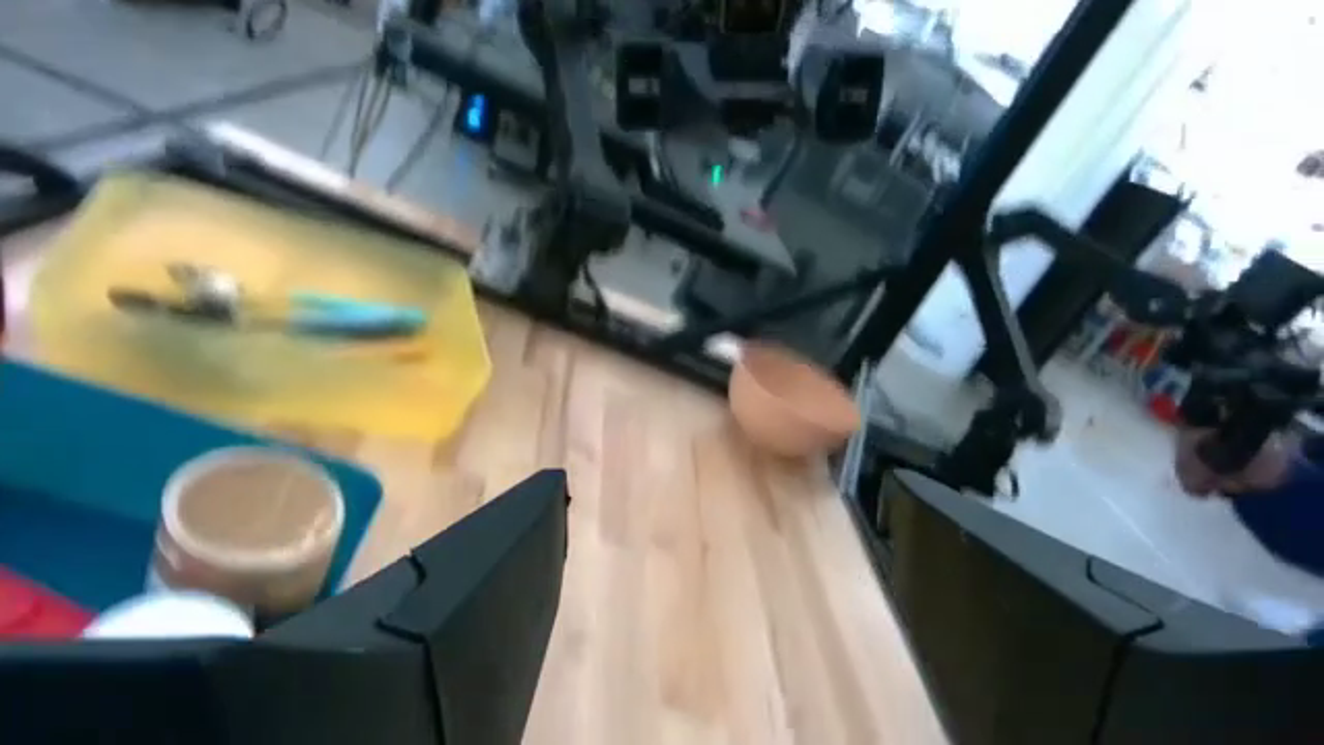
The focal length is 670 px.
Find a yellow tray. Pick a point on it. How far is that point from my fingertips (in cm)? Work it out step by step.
Where the fingertips would meet: pixel (729, 496), depth ≈ 11.0 cm
Yellow tray: pixel (251, 375), depth ≈ 41.3 cm
Forward = object depth - fingertip depth = 41.3 - 11.0 = 30.3 cm
Right of the fingertips ≈ -26.8 cm
Down from the fingertips ≈ -2.1 cm
Total distance = sqrt(forward^2 + right^2 + down^2) = sqrt(30.3^2 + (-26.8)^2 + (-2.1)^2) = 40.5 cm
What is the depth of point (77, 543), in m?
0.313
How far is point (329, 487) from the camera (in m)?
0.265
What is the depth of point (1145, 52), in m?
3.613
